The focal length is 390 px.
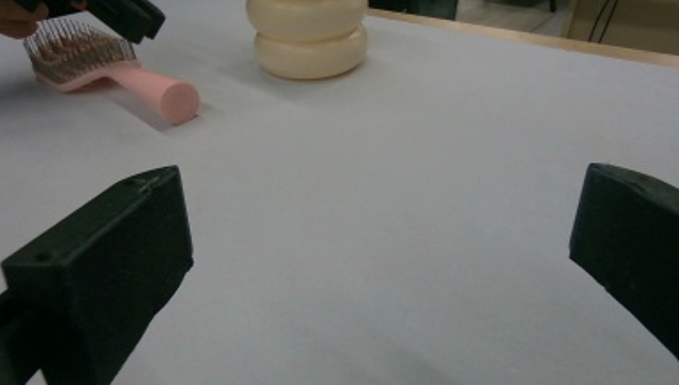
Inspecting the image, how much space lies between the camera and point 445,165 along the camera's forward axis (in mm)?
227

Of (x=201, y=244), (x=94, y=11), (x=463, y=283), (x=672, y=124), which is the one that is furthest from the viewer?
(x=94, y=11)

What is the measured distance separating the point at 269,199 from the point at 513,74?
0.789 feet

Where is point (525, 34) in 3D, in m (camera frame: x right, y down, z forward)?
(0.226, -0.191, 0.458)

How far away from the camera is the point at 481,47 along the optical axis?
37.6cm

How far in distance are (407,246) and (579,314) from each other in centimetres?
7.3

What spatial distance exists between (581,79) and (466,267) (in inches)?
9.25

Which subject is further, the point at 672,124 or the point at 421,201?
the point at 672,124

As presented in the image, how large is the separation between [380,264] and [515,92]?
7.99 inches

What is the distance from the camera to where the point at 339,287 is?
16.5 cm

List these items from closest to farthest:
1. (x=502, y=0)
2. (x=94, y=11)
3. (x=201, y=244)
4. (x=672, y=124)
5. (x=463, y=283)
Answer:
1. (x=463, y=283)
2. (x=201, y=244)
3. (x=672, y=124)
4. (x=94, y=11)
5. (x=502, y=0)

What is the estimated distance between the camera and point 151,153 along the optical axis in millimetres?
258

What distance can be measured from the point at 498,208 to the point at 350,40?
0.654 ft

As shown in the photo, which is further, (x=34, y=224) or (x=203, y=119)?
(x=203, y=119)

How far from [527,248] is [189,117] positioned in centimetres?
23.9

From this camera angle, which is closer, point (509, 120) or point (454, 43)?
point (509, 120)

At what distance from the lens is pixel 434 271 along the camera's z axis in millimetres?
168

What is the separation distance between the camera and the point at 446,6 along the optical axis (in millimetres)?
1922

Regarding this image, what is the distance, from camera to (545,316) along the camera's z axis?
0.146 m

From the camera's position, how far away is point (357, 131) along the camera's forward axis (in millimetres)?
263

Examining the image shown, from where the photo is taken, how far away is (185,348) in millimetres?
148

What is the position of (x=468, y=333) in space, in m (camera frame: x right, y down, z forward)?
(0.048, 0.052, 0.143)

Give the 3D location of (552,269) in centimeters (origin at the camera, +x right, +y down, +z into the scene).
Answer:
(9.1, 3.3, 16.3)
